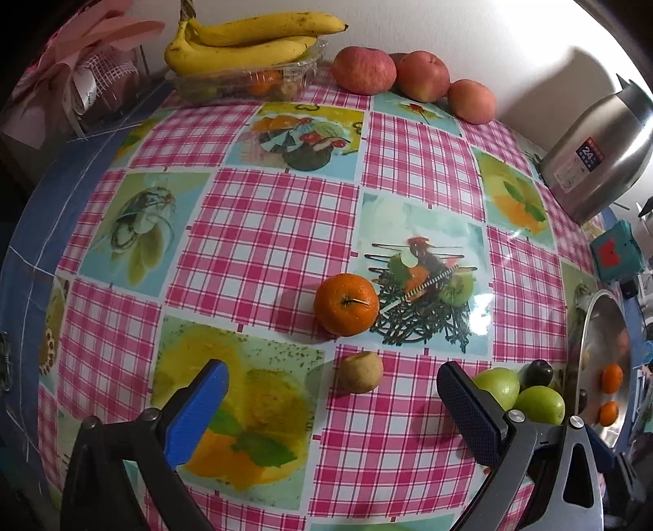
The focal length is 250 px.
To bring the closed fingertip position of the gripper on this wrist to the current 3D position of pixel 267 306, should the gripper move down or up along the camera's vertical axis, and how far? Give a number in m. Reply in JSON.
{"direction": "up", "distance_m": 0.023}

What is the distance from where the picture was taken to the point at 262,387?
5.57 inches

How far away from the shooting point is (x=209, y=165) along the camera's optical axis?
0.610 ft

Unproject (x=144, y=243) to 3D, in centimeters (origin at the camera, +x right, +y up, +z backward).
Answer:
(-15.1, 3.6, -16.0)

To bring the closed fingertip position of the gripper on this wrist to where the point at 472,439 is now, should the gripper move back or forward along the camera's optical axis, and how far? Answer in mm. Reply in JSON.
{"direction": "back", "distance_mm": 61}

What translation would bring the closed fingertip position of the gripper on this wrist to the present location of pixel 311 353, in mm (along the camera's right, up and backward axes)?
(-12, -6, -21)

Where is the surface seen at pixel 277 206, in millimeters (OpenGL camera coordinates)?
(-40, 62, -180)

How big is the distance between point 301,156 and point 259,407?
0.20 m

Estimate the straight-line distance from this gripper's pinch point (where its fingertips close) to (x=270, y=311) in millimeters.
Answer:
50

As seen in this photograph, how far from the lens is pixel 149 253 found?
158 millimetres

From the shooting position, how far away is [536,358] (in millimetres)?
164

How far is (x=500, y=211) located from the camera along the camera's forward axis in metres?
0.20

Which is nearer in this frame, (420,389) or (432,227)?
(420,389)

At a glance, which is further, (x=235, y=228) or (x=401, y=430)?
(x=235, y=228)

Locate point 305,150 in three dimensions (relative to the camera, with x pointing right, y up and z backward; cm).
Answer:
(-2.3, 12.1, -19.7)

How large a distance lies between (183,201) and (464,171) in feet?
0.88

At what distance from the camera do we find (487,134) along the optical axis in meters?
0.26

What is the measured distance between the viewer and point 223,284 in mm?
158

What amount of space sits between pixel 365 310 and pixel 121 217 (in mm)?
228

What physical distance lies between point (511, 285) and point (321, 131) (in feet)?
0.74

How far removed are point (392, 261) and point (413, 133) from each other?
0.16m

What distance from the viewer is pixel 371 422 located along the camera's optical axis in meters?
0.14

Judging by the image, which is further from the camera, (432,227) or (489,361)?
(432,227)

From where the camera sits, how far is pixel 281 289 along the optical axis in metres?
0.16

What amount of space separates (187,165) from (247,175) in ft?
0.22
